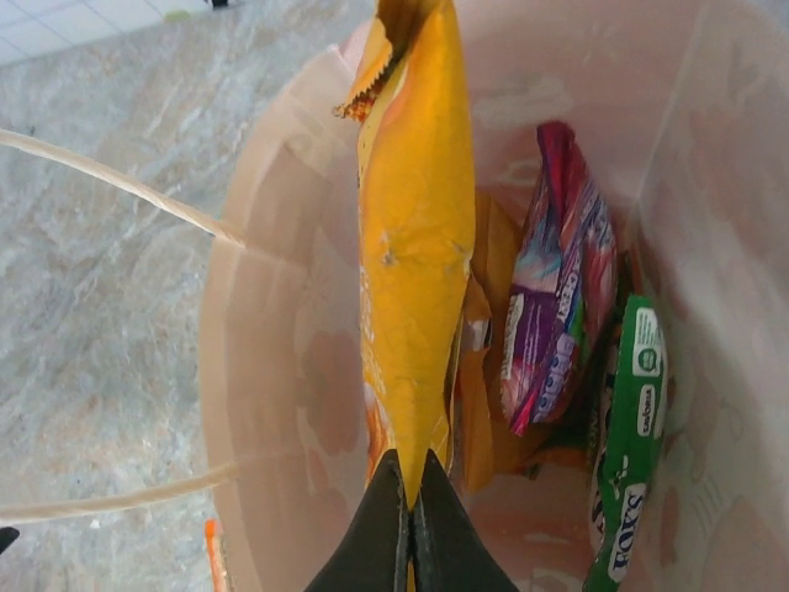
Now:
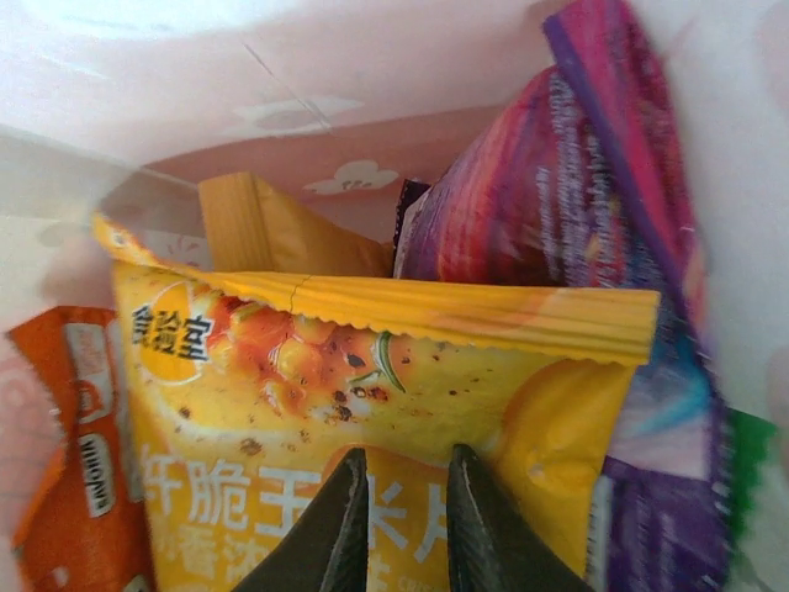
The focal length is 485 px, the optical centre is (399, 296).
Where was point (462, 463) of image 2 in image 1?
on the gripper
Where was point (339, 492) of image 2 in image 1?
on the gripper
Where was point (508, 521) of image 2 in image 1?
on the gripper
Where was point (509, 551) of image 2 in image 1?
on the gripper
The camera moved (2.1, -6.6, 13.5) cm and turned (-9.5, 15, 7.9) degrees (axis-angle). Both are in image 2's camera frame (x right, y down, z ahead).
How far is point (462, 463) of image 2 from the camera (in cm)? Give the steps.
In image 1: it moves with the camera, so can't triangulate
Estimated depth: about 8.2 cm
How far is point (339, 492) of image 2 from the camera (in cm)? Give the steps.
In image 1: it moves with the camera, so can't triangulate
Estimated depth: about 7.3 cm
